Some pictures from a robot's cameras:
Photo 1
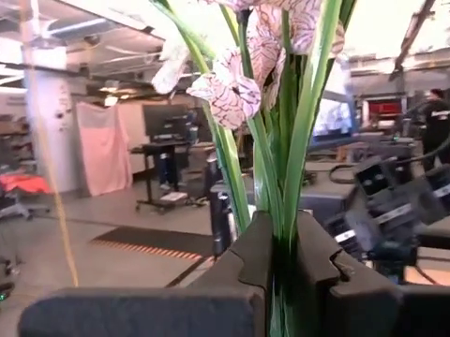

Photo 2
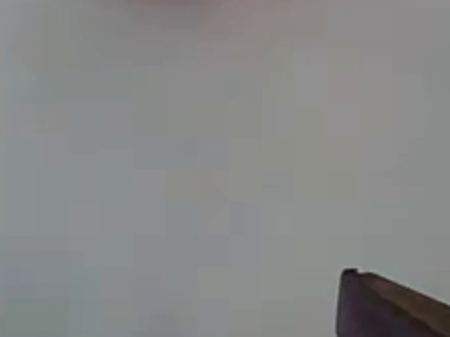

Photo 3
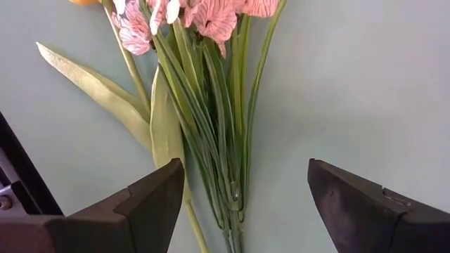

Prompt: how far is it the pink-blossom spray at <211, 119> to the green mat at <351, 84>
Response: about 8 centimetres

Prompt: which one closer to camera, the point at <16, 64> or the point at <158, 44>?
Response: the point at <158, 44>

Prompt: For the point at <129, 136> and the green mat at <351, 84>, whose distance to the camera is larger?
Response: the point at <129, 136>

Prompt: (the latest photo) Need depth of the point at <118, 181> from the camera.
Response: about 15 centimetres

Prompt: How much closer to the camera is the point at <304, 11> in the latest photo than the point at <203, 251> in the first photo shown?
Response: 281 centimetres

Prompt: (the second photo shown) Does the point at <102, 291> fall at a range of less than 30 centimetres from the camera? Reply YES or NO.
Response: YES

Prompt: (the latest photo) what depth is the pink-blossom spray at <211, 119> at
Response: about 12 centimetres

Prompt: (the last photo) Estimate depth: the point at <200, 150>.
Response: about 13 centimetres

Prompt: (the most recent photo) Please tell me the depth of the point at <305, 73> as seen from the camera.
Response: about 12 centimetres

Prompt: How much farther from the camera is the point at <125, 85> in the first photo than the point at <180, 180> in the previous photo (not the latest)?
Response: 519 centimetres

